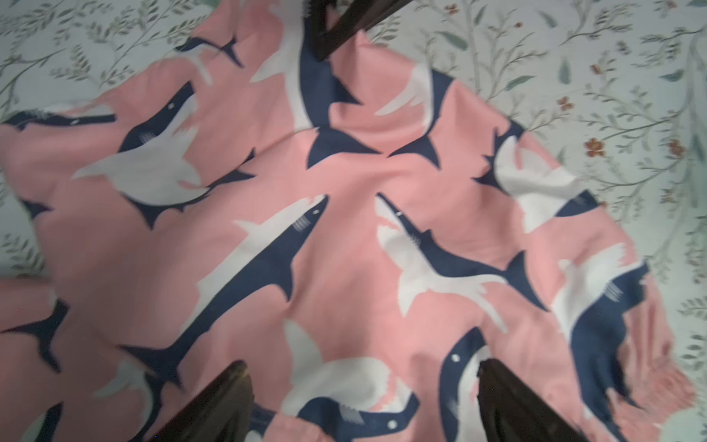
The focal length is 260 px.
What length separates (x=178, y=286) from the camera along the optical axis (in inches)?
6.37

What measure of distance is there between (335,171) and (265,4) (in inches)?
6.96

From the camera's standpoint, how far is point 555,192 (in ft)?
0.651

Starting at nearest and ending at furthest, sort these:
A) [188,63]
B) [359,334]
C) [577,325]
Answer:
[359,334]
[577,325]
[188,63]

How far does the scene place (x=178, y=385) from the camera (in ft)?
0.506

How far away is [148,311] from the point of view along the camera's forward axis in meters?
0.158

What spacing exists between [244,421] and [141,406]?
119 millimetres

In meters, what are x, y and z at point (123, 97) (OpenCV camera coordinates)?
(-0.191, -0.097, 0.227)

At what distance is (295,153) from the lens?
197mm

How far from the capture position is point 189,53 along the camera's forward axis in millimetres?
239

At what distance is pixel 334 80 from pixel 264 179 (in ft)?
0.307

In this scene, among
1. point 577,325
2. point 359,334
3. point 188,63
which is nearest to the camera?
point 359,334

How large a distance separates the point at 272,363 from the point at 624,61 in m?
0.398

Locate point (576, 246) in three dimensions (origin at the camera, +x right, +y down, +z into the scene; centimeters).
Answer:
(16.4, 1.7, 18.9)

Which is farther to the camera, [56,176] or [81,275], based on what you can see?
[56,176]

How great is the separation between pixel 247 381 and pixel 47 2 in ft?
1.217

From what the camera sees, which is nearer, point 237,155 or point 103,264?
point 103,264

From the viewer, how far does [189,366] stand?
15.4 cm

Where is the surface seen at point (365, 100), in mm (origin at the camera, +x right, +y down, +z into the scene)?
(10, -86, 203)

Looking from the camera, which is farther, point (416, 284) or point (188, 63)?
point (188, 63)

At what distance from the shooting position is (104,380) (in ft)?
0.552

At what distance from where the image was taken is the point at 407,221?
20.0 centimetres
